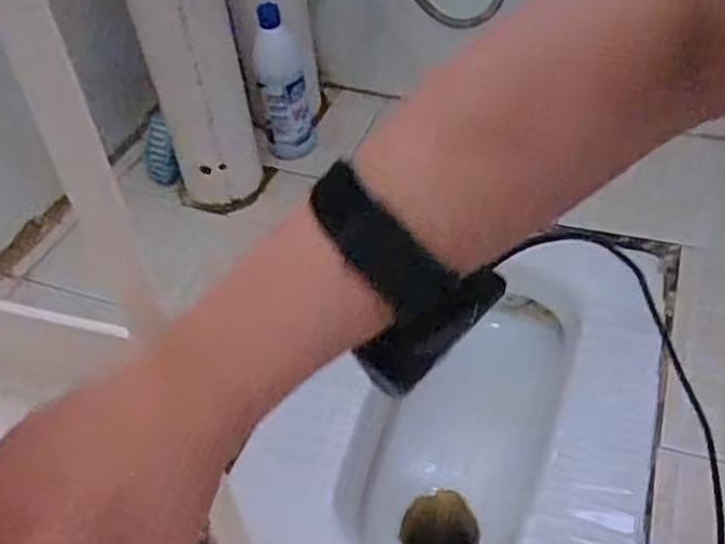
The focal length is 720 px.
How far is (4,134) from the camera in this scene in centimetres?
94.5

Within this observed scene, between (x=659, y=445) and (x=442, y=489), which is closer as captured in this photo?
(x=659, y=445)

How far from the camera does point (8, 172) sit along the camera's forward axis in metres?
0.962

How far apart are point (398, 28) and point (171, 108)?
390 mm

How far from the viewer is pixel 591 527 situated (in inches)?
26.52

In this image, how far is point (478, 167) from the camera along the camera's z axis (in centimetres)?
25.0

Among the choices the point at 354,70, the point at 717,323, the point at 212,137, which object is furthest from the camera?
the point at 354,70

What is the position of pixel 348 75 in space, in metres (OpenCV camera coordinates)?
(-0.023, -0.336, 1.240)

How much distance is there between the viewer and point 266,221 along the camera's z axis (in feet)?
3.370

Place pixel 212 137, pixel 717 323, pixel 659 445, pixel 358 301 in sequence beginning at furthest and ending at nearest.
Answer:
pixel 212 137
pixel 717 323
pixel 659 445
pixel 358 301

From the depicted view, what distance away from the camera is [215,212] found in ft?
3.255

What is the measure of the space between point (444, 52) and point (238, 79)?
379 millimetres

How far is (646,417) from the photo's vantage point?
738 mm

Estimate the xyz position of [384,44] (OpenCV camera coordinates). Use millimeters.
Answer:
(35, -360, 1144)

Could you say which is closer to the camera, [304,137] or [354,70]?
[304,137]

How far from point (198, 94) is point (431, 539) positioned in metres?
0.585

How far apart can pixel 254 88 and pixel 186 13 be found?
162 mm

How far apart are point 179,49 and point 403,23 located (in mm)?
383

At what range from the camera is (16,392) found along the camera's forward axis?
390 millimetres

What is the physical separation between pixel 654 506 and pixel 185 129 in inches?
26.69

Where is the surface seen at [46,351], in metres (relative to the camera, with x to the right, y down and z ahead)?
(-0.171, 0.043, 0.402)

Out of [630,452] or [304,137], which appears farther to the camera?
[304,137]

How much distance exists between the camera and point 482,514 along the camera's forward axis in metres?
0.803
